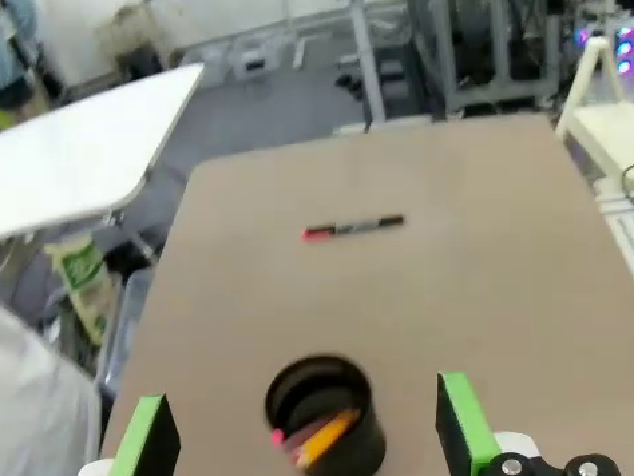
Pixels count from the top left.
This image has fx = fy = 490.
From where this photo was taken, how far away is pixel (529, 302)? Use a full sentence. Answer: The distance from the camera to pixel (529, 302) comes out to 48.2 cm.
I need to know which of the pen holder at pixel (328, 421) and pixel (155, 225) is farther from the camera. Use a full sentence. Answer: As for the pen holder at pixel (328, 421) and pixel (155, 225), the farther away is pixel (155, 225).
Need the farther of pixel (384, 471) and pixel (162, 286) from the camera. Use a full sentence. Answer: Depth comparison of pixel (384, 471) and pixel (162, 286): the farther is pixel (162, 286).
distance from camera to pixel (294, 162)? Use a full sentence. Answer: Pixel (294, 162) is at a depth of 76.2 cm.
